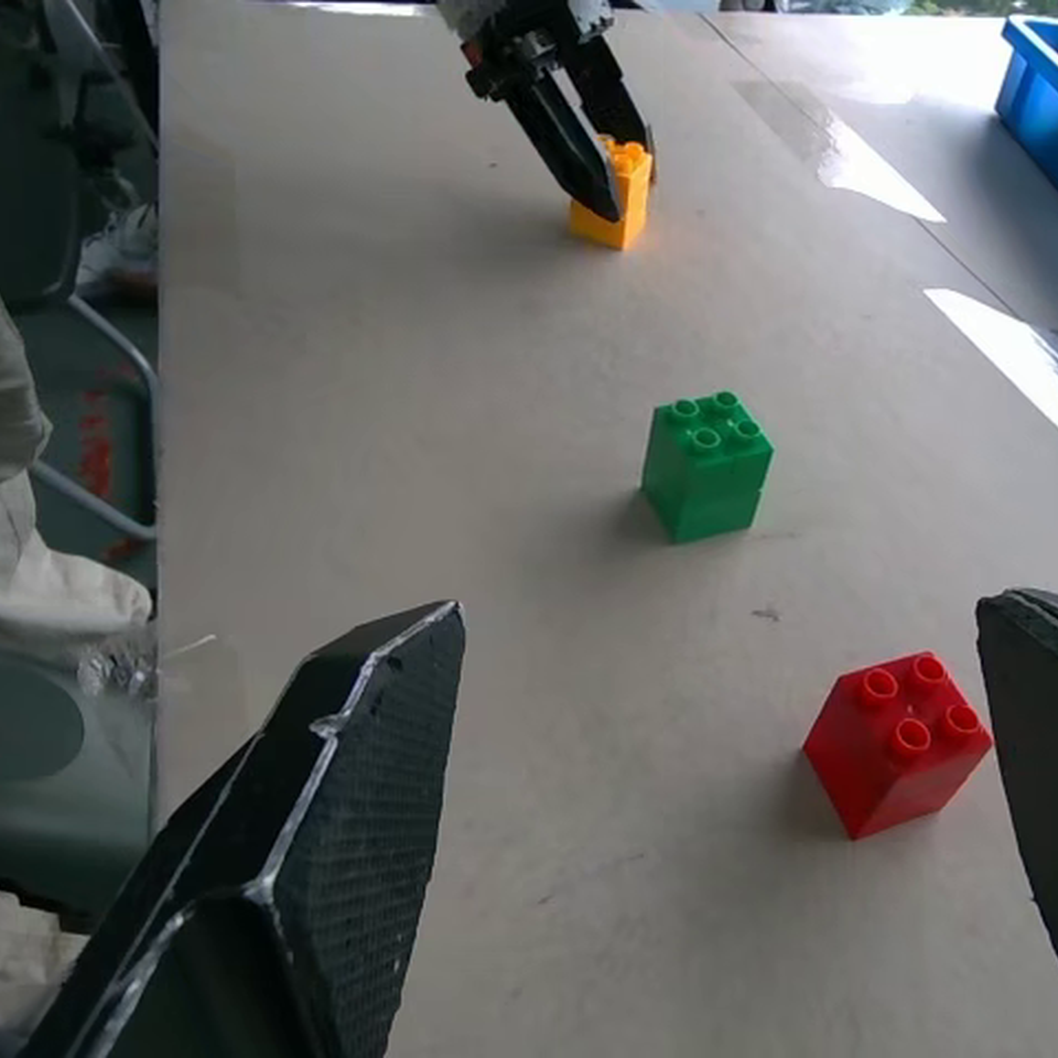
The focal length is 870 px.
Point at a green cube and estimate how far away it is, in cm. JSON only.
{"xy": [708, 463], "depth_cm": 27.4}
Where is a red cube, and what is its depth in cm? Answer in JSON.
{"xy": [900, 743], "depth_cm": 20.4}
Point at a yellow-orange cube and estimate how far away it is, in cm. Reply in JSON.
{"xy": [631, 217], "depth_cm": 40.9}
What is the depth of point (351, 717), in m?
0.069
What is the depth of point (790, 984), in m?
0.208
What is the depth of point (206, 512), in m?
0.274
